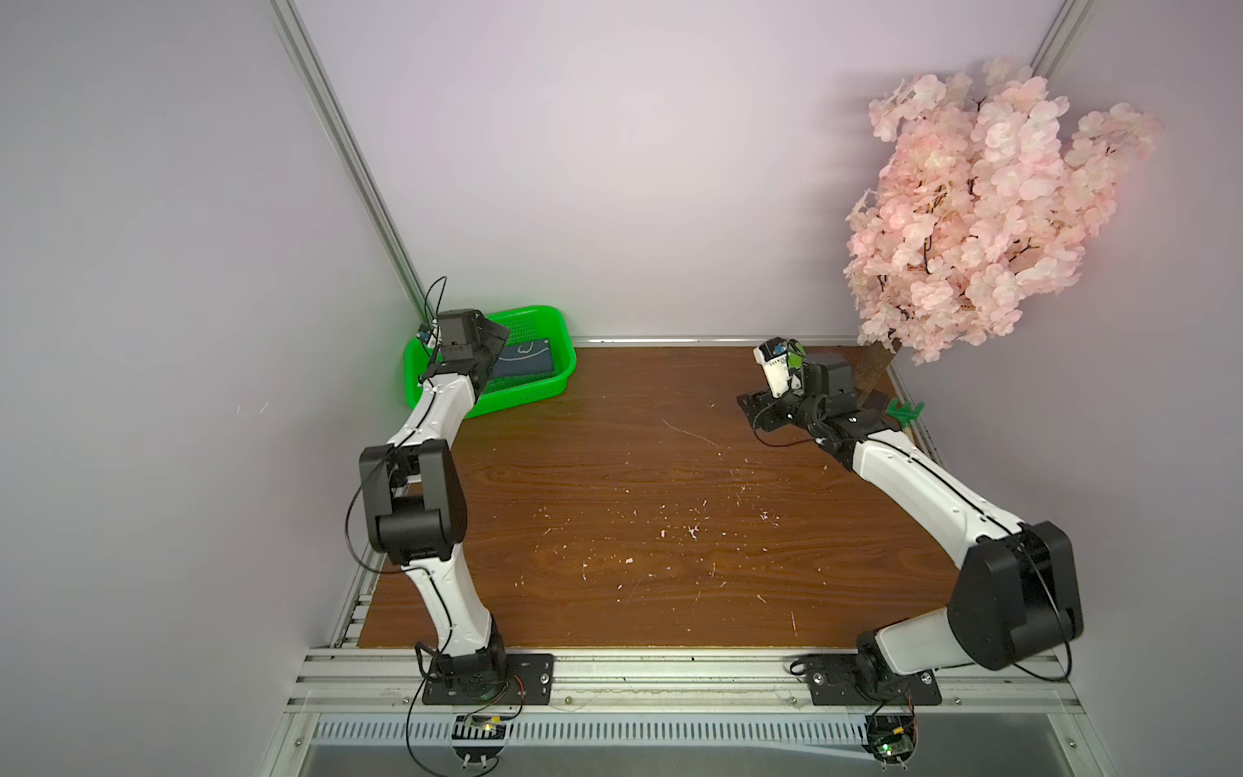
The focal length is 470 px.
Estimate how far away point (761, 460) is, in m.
1.01
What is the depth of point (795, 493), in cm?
95.6
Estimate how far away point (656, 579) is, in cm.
85.2
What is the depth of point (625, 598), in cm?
83.0
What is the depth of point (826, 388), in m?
0.65
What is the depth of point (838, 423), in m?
0.62
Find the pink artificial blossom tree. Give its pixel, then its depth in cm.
(948, 235), 68.9 cm
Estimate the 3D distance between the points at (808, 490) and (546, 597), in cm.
55.6
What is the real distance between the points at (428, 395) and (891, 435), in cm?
60.8
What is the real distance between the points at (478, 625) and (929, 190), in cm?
88.3
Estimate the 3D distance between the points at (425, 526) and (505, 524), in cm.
42.4
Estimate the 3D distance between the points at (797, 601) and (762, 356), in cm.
43.8
